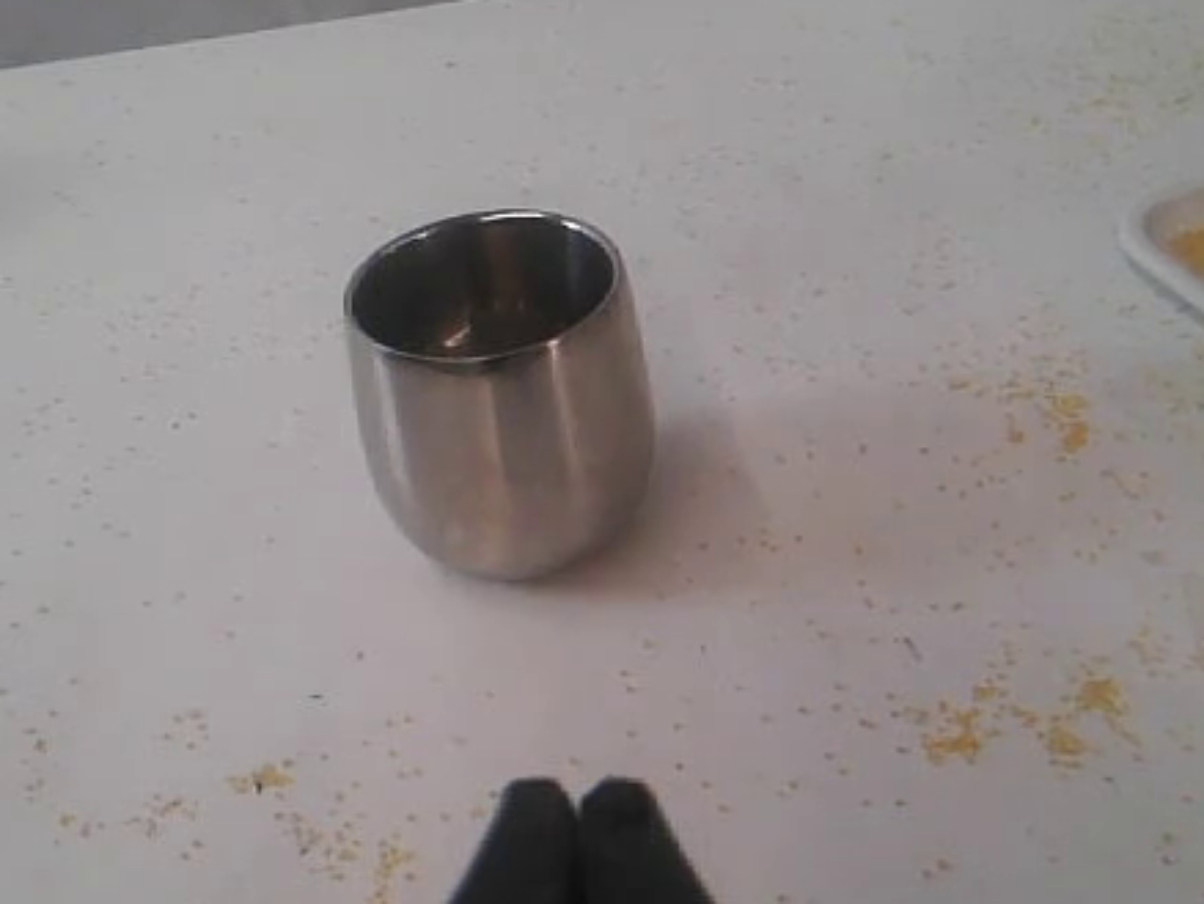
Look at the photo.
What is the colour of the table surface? White
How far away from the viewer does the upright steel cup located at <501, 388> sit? approx. 30.4cm
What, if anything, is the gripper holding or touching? Nothing
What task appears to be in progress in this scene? The gripper appears to be positioned to handle a metal cup on a table scattered with yellow grains.
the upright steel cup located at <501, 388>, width approx. 7.3cm
